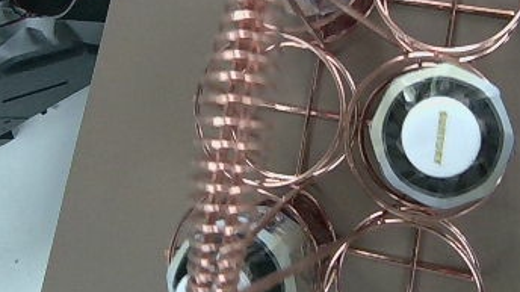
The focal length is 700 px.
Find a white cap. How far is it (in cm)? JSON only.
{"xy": [440, 129], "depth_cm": 26.5}
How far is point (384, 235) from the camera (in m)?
0.481
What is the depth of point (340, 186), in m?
0.490
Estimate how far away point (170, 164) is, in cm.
51.7
